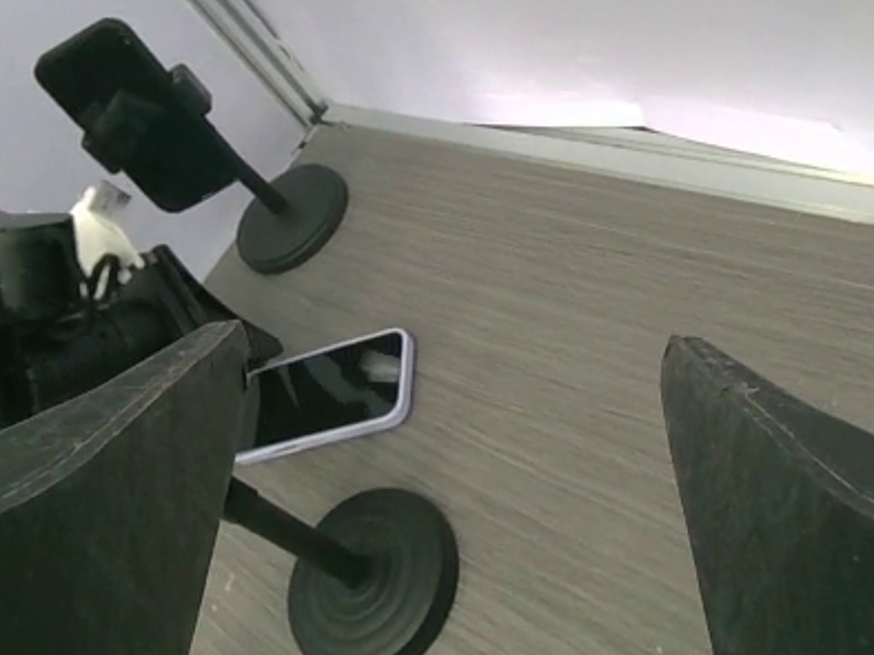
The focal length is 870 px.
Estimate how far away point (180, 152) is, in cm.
64.1
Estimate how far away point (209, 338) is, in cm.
13.6
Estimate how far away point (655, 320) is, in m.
0.53
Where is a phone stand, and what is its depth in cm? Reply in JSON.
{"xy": [140, 114], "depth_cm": 61.7}
